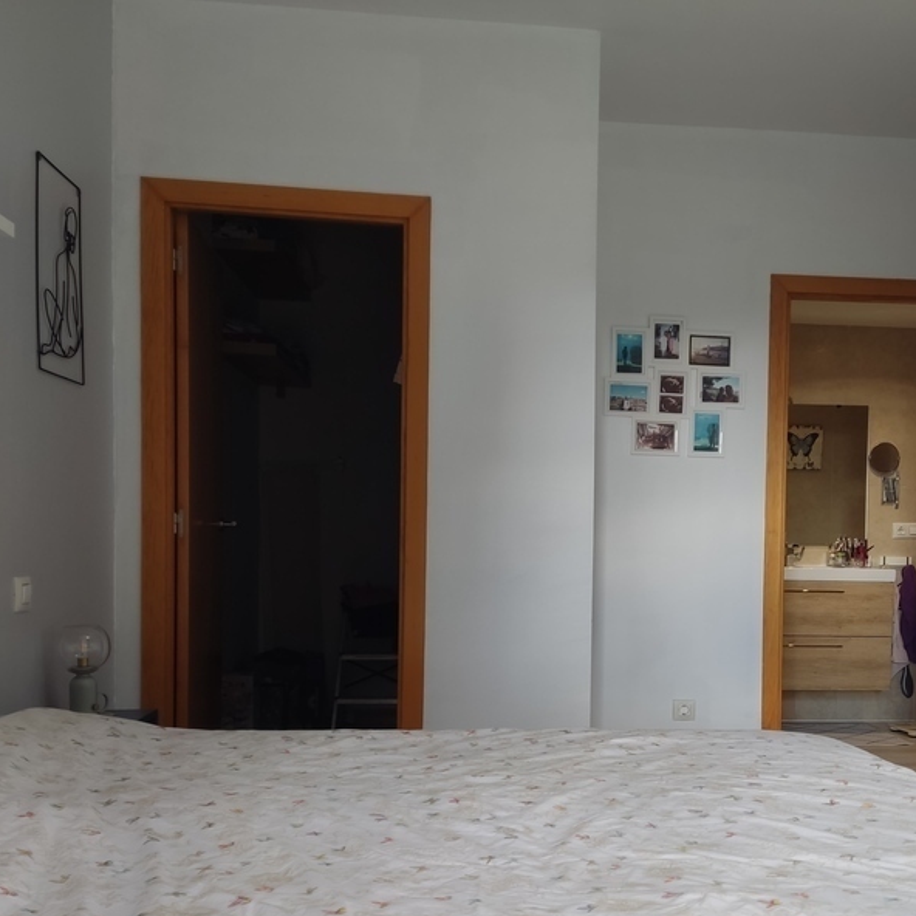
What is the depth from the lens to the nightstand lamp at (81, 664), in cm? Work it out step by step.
Edges: (84, 625), (84, 713)
Physical span across the line of sight: about 21.8 cm
Apparent span = 713 - 625 = 88 px
Focal length: about 1140 px
Depth = focal length * physical span / apparent span = 1140 * 21.8 / 88 = 282.4 cm
